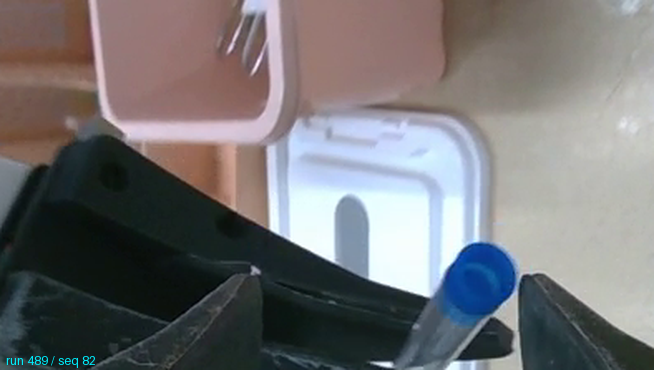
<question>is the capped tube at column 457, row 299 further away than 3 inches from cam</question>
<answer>Yes</answer>
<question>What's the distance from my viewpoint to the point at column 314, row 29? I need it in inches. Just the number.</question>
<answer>14.1</answer>
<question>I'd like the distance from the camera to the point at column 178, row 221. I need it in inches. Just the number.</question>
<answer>7.4</answer>
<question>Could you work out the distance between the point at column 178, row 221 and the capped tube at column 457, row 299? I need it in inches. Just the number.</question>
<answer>3.3</answer>
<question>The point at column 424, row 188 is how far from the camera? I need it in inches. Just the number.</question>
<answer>18.1</answer>
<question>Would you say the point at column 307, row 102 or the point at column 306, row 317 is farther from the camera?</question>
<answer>point at column 307, row 102</answer>
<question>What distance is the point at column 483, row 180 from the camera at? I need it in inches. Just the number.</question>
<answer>16.9</answer>
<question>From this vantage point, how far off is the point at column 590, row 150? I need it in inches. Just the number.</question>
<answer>14.9</answer>
